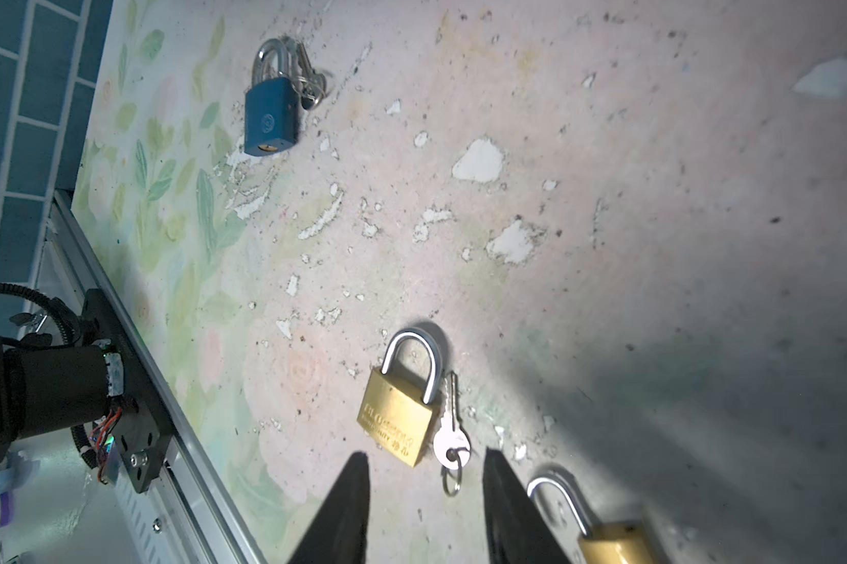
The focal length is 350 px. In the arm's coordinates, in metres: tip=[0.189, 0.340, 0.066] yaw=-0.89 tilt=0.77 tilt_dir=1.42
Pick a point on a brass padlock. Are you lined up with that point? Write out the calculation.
Brass padlock: at (400, 412)
Going straight down, the gripper lands at: (490, 414)
Error right in the image ≈ -0.037 m
Error up in the image ≈ -0.003 m
Image right, in the arm's axes = (cos(yaw), sin(yaw)) = (cos(-0.89), sin(-0.89)) = (0.629, -0.777)
Image up, in the arm's axes = (-sin(yaw), cos(yaw)) = (0.777, 0.629)
Move = error right * image right + error up * image up = -0.037 * (0.629, -0.777) + (-0.003) * (0.777, 0.629) = (-0.026, 0.027) m
Target = tip + move = (0.189, 0.340) + (-0.026, 0.027) = (0.163, 0.367) m
Distance to move = sqrt((-0.026)^2 + 0.027^2) = 0.037 m
Lined up (within 0.02 m)? 0.037 >= 0.02, so no
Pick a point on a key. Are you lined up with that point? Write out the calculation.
Key: at (448, 437)
Going straight down, the gripper lands at: (490, 414)
Error right in the image ≈ -0.018 m
Error up in the image ≈ -0.011 m
Image right, in the arm's axes = (cos(yaw), sin(yaw)) = (cos(-0.89), sin(-0.89)) = (0.629, -0.777)
Image up, in the arm's axes = (-sin(yaw), cos(yaw)) = (0.777, 0.629)
Move = error right * image right + error up * image up = -0.018 * (0.629, -0.777) + (-0.011) * (0.777, 0.629) = (-0.020, 0.007) m
Target = tip + move = (0.189, 0.340) + (-0.020, 0.007) = (0.169, 0.347) m
Distance to move = sqrt((-0.020)^2 + 0.007^2) = 0.021 m
Lined up (within 0.02 m)? 0.021 >= 0.02, so no
